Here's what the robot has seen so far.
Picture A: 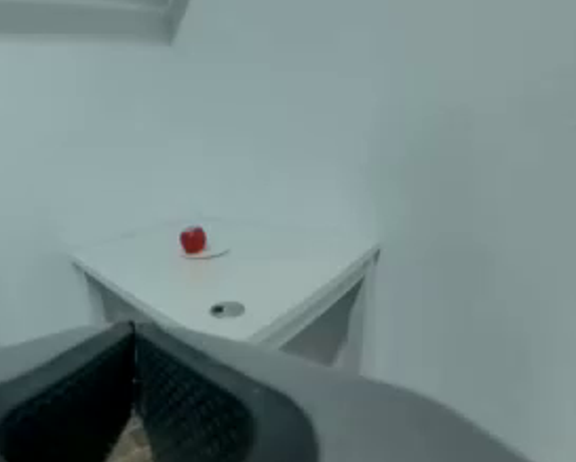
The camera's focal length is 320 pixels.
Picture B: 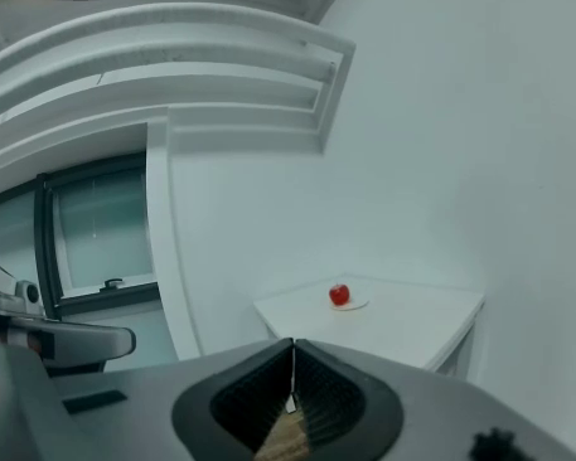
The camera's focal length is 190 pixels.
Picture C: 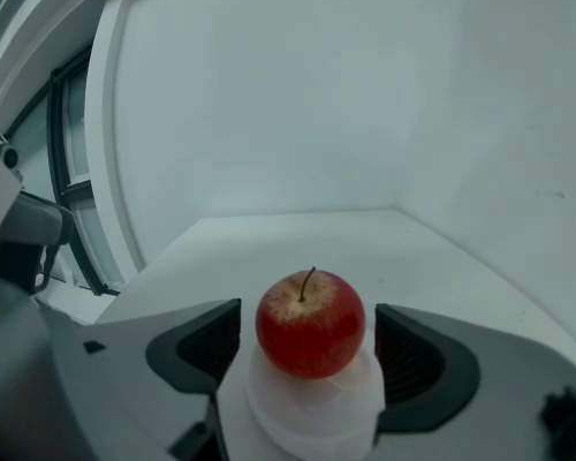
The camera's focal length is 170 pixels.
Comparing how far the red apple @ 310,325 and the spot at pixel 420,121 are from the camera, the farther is the spot at pixel 420,121.
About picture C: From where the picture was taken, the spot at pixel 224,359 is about 7 centimeters away.
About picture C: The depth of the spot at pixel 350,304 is 12 centimeters.
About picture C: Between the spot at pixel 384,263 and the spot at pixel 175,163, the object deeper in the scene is the spot at pixel 175,163.
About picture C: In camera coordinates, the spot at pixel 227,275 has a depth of 27 centimeters.
